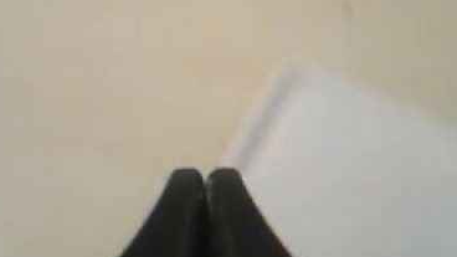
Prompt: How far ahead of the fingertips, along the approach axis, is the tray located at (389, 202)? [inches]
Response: 9.8

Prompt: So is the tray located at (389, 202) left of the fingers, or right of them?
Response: right

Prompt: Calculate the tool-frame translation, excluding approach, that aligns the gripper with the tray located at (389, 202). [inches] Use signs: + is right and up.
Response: (4.9, -6.7)

